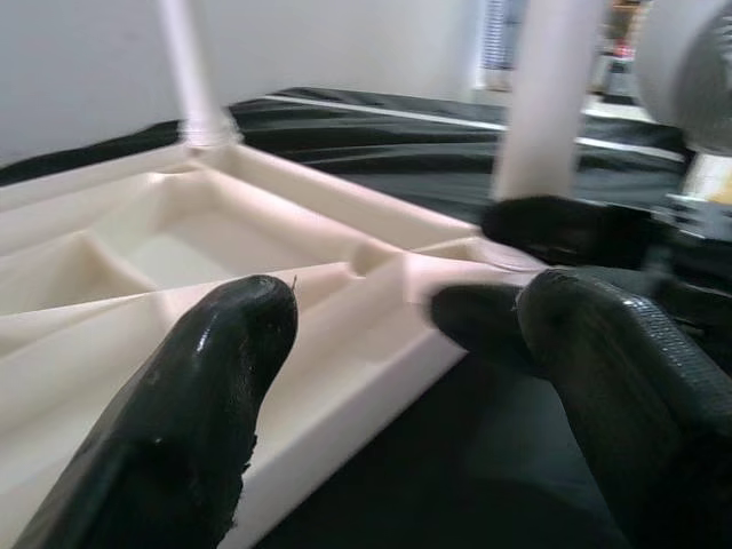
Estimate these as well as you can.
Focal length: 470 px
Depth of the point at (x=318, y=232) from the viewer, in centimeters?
Roughly 28.6 cm.
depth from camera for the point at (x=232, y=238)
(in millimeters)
Roughly 310 mm.
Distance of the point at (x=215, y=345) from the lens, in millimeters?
Roughly 69 mm.
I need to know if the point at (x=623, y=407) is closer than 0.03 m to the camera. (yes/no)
No.
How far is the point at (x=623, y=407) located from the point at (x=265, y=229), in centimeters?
Roughly 27.9 cm.
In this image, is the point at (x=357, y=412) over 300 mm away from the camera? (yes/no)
No.
